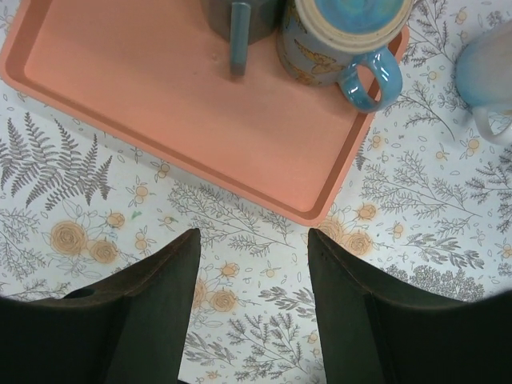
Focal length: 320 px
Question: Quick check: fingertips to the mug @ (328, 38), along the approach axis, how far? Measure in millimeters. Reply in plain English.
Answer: In the gripper's forward direction, the gap from the tips to the mug @ (328, 38) measures 136 millimetres.

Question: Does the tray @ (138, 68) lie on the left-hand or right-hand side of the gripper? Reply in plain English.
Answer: Measured against the claw, the tray @ (138, 68) lies left.

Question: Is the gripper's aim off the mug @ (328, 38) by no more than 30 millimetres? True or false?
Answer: False

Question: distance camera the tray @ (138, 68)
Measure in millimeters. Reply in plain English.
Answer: From the viewpoint of this photo, the tray @ (138, 68) is 313 millimetres away.

